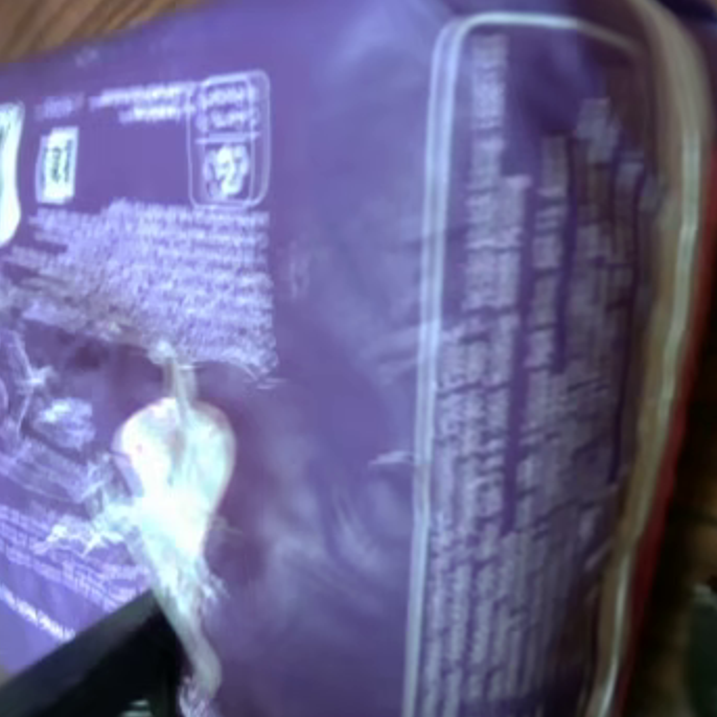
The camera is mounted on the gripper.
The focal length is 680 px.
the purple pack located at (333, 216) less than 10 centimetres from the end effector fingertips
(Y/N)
Y
